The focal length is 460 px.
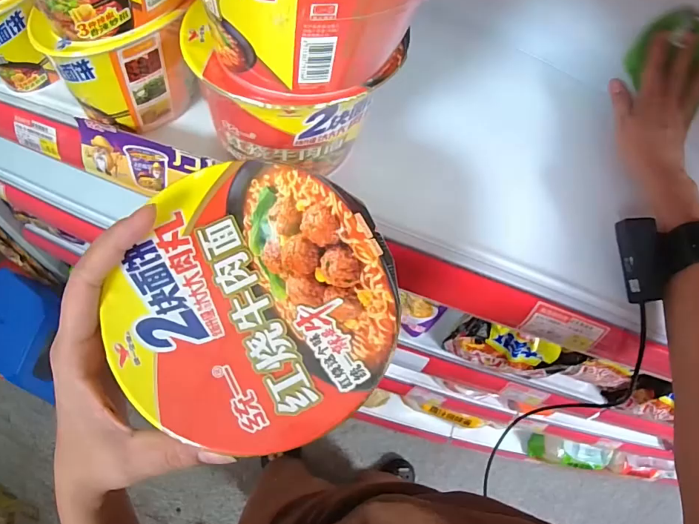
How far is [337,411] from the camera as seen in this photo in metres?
0.183

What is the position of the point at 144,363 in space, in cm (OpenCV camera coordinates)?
(-9.1, 4.3, 18.2)

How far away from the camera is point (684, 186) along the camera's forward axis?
1.034 feet

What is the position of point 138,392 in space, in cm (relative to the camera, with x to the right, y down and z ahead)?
(-9.2, 5.5, 17.6)

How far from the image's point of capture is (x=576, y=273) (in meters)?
0.339

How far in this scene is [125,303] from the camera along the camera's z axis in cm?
19.1

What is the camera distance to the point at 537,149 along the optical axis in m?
0.388

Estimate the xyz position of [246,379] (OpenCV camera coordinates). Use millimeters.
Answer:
(-44, 49, 185)

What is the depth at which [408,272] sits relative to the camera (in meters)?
0.347

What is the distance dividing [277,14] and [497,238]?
24.9cm

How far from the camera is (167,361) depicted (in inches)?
7.27

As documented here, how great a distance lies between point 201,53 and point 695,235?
38.9 cm

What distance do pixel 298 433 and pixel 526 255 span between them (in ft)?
0.799

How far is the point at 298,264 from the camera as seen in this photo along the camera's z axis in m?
0.208

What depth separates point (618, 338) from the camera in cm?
36.8
